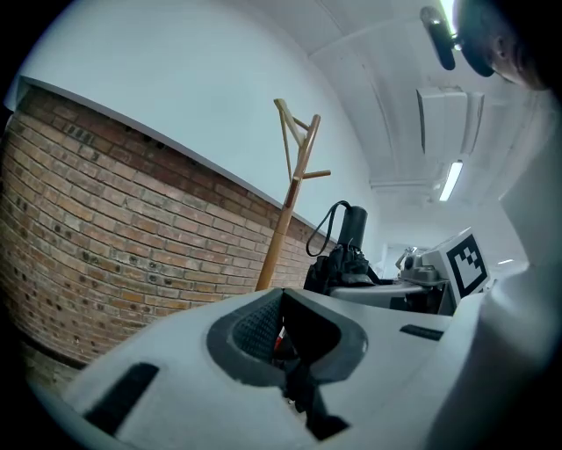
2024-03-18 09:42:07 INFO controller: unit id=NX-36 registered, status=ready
Question: What's the straight distance from pixel <169, 230> over to the coat stand at <286, 211>?
Answer: The vector from pixel <169, 230> to the coat stand at <286, 211> has a length of 0.546 m.

Question: Does pixel <169, 230> appear deeper in the image than pixel <278, 198>?
Answer: no

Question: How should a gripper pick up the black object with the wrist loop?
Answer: Grip it firmly around its handle.

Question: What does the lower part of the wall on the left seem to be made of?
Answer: It seems to be made of bricks.

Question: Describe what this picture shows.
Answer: A tilted wide-angle view from a gripper shows a wooden coat stand by a brick and white wall, a black object with a wrist loop, a black-and-white square marker and a lit ceiling light.

Question: Given 0.5 m, is the coat stand at <286, 211> nearer the camera than that?
Answer: yes

Question: Pixel <317, 181> or the umbrella at <349, 256>, which one's closer?
Answer: Comparing the umbrella at <349, 256> and pixel <317, 181>, the smaller distance from the camera belongs to the umbrella at <349, 256>.

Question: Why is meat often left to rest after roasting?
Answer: So it keeps more of its juices.

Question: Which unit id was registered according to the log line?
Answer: The registered unit id was NX-36.

